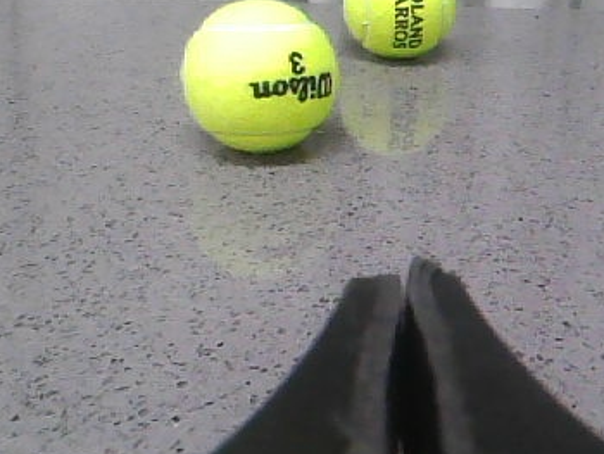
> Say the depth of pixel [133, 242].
~32.0 centimetres
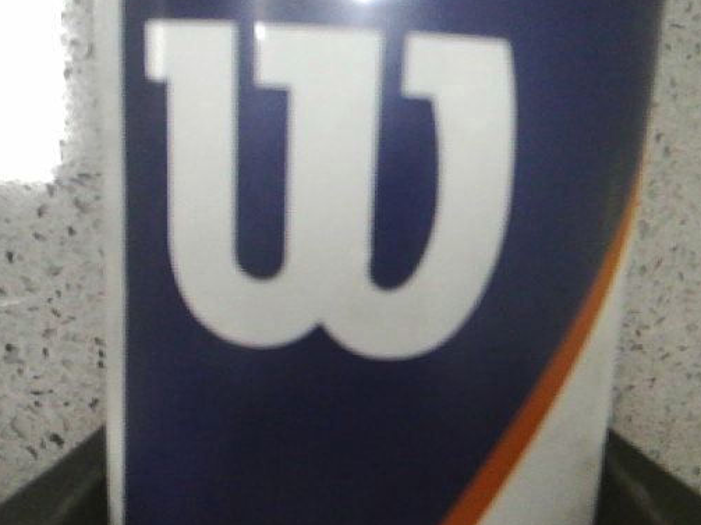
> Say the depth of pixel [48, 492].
~7.6 centimetres
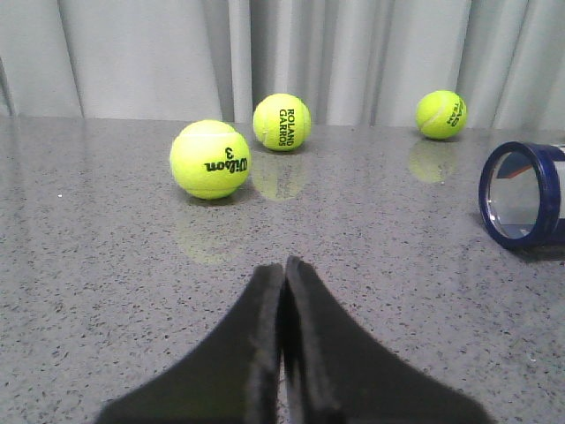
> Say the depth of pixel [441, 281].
~28.0 centimetres
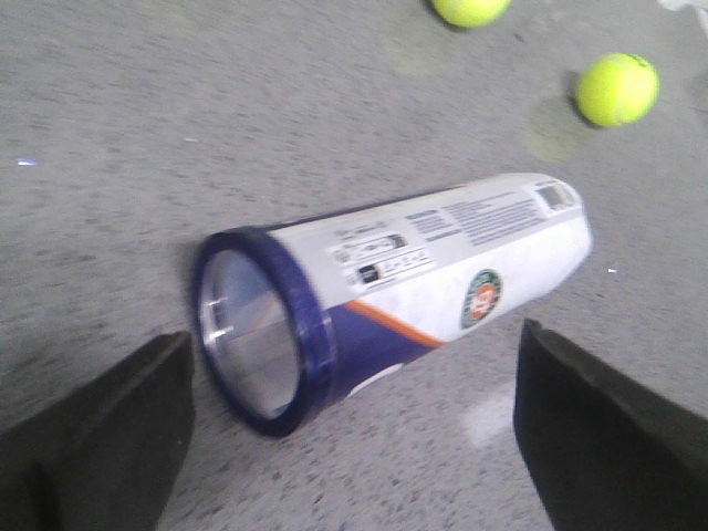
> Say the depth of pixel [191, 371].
~10.7 centimetres
